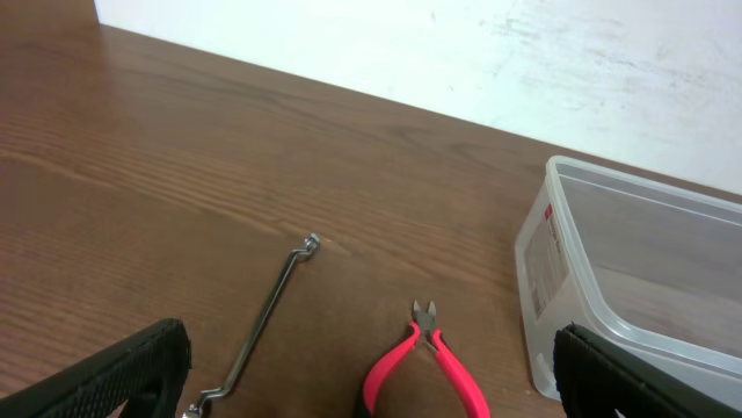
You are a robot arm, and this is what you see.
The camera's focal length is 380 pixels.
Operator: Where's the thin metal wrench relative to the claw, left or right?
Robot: left
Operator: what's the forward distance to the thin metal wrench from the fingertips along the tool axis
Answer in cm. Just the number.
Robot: 19.5
